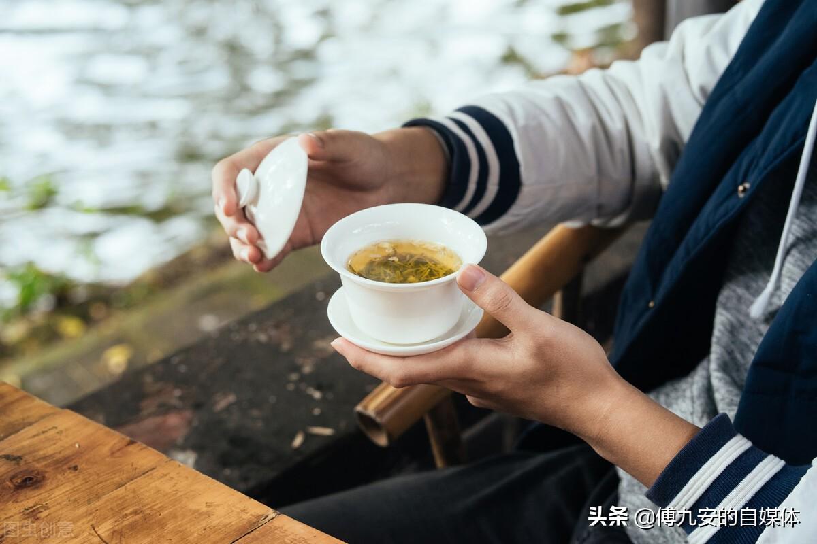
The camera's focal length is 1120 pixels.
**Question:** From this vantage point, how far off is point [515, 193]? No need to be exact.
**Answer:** About 0.82 m.

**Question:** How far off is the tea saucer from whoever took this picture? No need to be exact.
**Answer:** About 0.61 m.

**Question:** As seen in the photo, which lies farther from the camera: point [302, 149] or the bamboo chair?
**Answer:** The bamboo chair.

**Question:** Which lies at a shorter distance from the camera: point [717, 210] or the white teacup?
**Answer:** The white teacup.

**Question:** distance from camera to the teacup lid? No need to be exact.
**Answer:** About 0.69 m.

